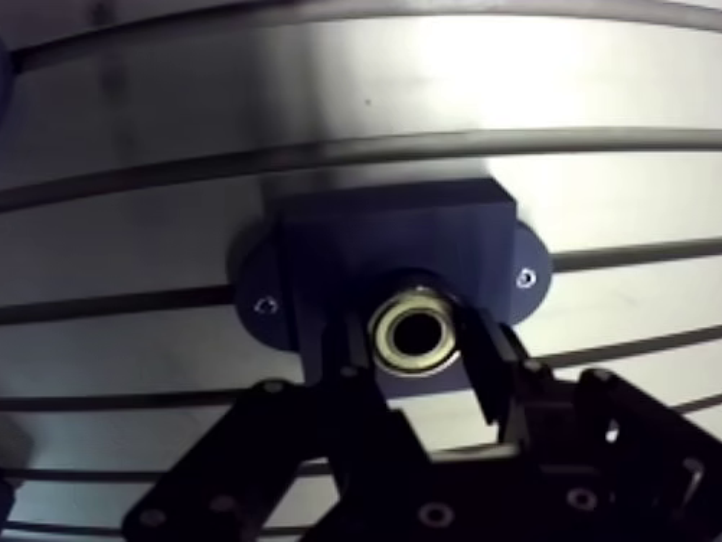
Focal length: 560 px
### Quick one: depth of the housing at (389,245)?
17.7 centimetres from the camera.

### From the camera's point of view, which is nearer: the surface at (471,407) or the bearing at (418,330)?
The bearing at (418,330), it seems.

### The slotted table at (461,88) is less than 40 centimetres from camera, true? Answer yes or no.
yes

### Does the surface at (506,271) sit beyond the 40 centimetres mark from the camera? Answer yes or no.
no

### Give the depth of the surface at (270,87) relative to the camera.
Its depth is about 17.0 centimetres.

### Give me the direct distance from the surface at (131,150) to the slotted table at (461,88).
11.4 centimetres or so.

